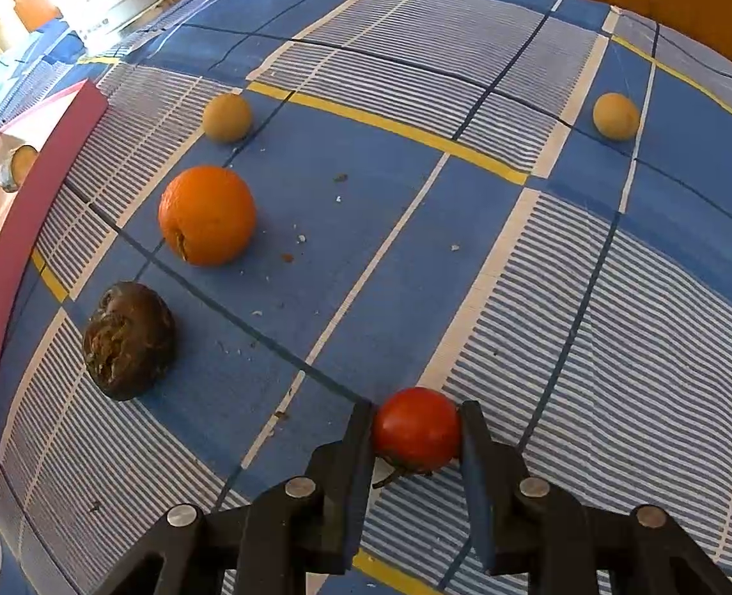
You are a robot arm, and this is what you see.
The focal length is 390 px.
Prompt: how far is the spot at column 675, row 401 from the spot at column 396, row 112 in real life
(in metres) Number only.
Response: 0.175

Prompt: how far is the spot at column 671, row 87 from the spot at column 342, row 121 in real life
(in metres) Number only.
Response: 0.202

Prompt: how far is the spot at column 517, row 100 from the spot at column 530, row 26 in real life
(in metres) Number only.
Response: 0.084

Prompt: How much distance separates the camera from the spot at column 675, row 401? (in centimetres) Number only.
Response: 10.8

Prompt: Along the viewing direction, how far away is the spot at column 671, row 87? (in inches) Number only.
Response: 6.4

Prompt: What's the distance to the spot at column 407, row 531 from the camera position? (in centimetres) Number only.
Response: 10.9

